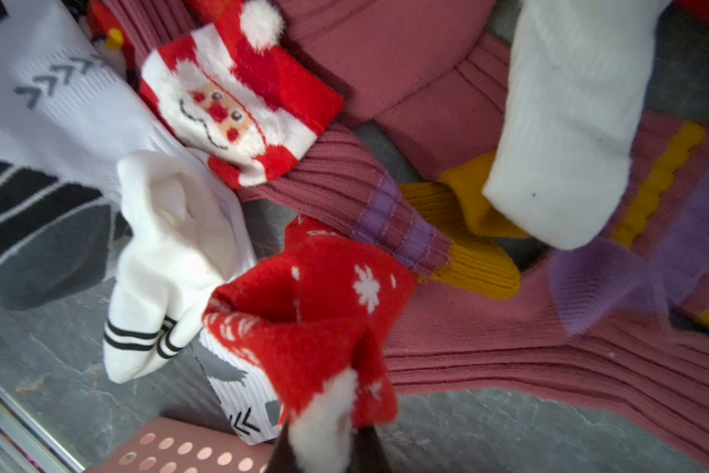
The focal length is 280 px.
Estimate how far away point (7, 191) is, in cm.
11.7
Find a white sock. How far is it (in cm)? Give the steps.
Position in the image: (583, 45)
Edge pixels: (507, 99), (635, 129)
Size in the image = √((635 − 507)² + (129 − 99)²) = 131 px
True size ≈ 5.5 cm
Depth = focal length × true size / size in the image = 280 × 5.5 / 131 = 11.8 cm
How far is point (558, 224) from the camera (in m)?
0.110
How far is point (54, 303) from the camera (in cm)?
22.7
